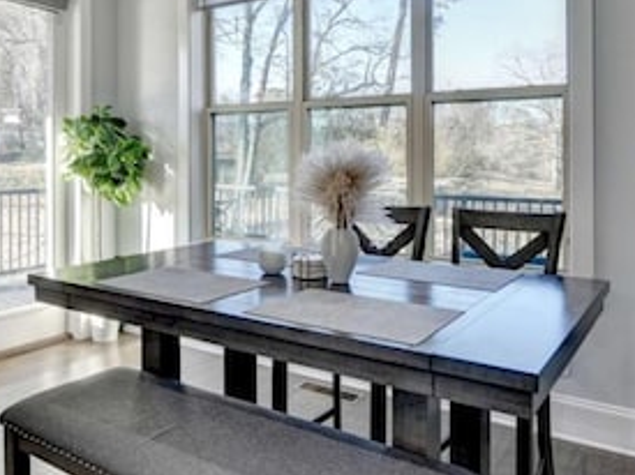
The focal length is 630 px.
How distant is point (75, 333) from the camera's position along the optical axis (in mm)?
4528

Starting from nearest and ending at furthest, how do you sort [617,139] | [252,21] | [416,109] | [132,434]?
[132,434] < [617,139] < [416,109] < [252,21]

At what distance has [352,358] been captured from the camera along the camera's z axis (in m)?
1.55

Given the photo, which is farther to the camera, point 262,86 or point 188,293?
point 262,86

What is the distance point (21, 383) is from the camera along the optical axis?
371 cm

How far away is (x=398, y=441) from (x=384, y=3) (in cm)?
255

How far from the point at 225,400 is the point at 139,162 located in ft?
8.95

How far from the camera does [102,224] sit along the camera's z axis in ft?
14.9

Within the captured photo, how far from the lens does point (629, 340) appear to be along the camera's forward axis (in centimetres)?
286

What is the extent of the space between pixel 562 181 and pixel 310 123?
1.52m

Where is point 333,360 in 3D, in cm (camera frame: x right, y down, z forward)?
(4, 29, 158)

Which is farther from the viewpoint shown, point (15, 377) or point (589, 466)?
point (15, 377)

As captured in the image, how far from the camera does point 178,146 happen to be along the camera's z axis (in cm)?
428

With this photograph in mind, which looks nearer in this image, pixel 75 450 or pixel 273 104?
pixel 75 450

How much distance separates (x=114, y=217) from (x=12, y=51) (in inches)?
53.3

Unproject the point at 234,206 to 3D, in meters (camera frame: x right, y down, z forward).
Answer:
(-0.57, -0.23, 4.24)

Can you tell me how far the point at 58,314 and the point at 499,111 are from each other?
323 centimetres

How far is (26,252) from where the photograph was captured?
4.30 meters

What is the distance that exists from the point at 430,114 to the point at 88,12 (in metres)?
2.60

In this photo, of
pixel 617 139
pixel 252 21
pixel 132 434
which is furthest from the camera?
pixel 252 21

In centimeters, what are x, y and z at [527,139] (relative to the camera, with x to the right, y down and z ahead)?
(103, -50, 308)

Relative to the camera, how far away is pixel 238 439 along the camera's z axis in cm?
165

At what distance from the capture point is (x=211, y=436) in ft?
5.46
